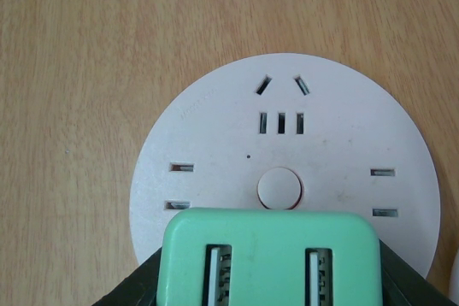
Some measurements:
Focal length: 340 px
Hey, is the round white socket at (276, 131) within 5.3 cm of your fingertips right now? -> Yes
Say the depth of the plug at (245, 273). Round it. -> Approximately 6 cm
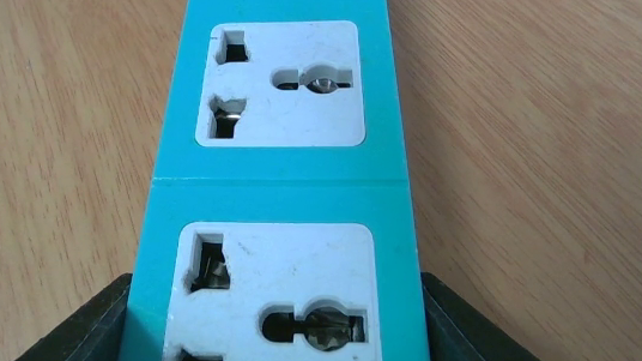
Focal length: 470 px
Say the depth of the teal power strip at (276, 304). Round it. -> Approximately 7 cm
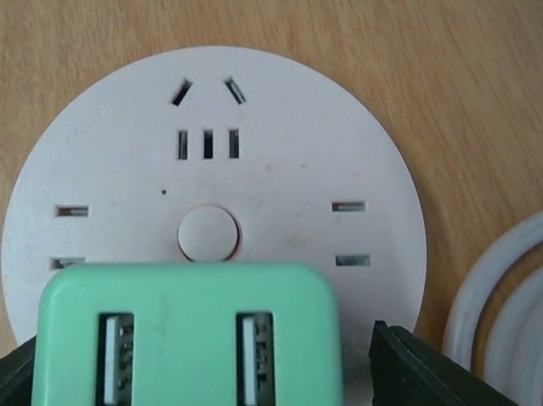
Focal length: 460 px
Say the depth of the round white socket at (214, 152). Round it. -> Approximately 11 cm
